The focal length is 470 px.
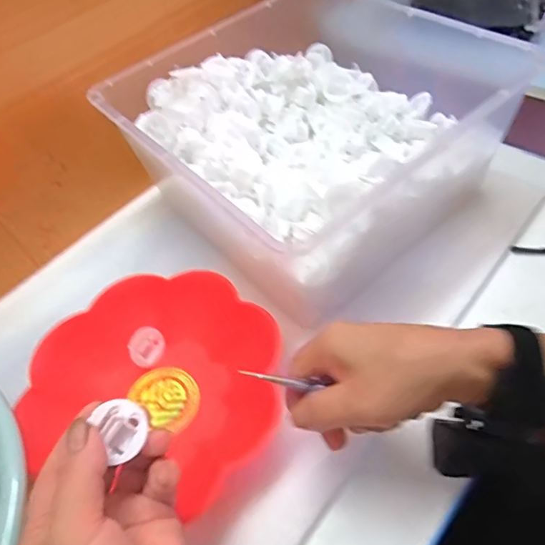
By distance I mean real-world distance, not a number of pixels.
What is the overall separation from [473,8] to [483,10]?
0.012m

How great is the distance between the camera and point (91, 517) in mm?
215

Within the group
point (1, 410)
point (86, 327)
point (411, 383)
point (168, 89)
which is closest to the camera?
point (411, 383)

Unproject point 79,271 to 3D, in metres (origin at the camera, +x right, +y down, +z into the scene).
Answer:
(-0.210, -0.001, 0.513)

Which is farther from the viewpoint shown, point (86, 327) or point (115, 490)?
point (86, 327)

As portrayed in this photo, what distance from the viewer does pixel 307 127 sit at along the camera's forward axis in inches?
19.32

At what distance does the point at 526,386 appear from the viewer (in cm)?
26.0

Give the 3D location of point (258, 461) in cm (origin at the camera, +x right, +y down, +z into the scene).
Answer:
(-1.0, 13.6, 33.9)

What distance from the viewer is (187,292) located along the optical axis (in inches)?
16.46

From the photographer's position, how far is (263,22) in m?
0.513

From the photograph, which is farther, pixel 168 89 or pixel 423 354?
pixel 168 89

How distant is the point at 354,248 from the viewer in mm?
355

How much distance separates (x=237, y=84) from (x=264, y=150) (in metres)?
0.073

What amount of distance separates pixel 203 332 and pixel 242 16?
337 mm

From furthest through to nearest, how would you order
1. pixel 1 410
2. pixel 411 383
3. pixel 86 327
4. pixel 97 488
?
1. pixel 86 327
2. pixel 1 410
3. pixel 411 383
4. pixel 97 488

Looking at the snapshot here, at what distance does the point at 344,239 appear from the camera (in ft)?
1.135

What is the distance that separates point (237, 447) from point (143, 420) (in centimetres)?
11.0

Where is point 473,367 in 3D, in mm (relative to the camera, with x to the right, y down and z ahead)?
(108, 51, 250)

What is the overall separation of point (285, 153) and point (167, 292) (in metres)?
0.177

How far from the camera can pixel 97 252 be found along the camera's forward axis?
51.9 cm

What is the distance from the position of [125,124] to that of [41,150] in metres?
0.113

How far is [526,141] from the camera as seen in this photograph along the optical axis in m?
0.611
